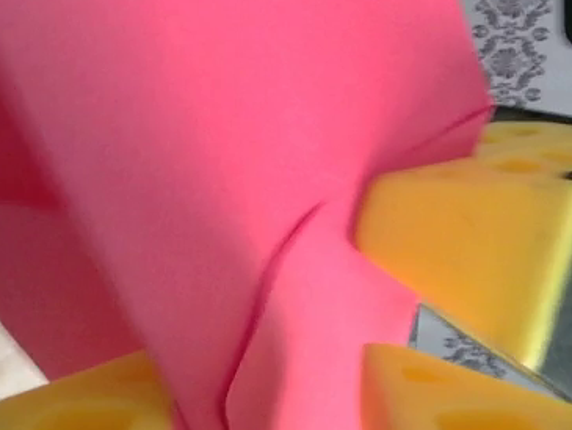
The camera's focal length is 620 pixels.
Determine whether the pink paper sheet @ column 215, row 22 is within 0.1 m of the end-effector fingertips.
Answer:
yes
